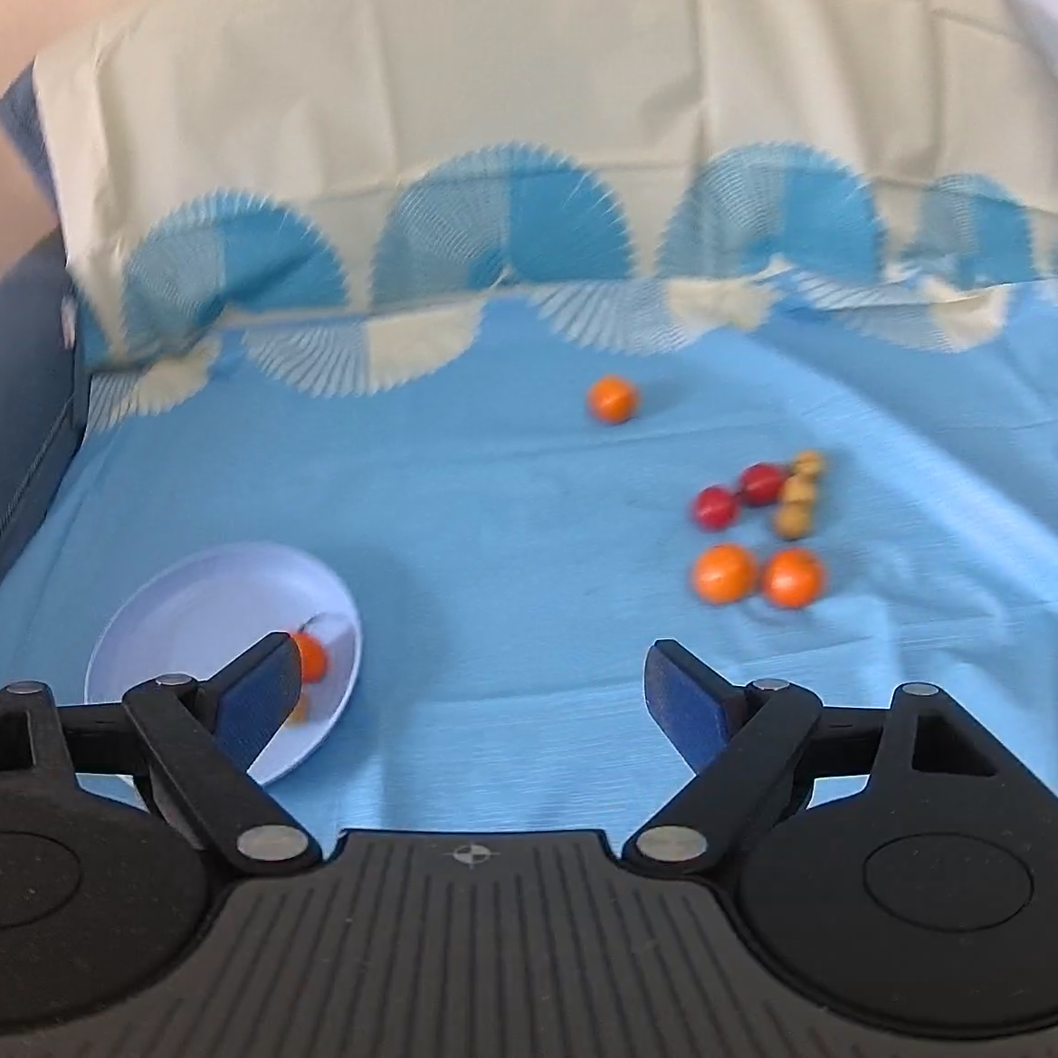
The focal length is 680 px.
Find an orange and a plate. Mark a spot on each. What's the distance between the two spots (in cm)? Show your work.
Orange: pixel (725, 574), depth ≈ 39.1 cm
Plate: pixel (217, 602), depth ≈ 44.7 cm
Difference across the image ≈ 33.3 cm
Depth difference = 44.7 - 39.1 = 5.6 cm
Straight-line distance = √(difference across the image² + depth difference²) = √(33.3² + 5.6²) = 33.8 cm
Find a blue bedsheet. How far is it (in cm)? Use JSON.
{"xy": [1012, 537], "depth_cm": 35.9}
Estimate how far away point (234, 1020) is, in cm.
3.5
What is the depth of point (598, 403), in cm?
52.7
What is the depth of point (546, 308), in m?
0.628
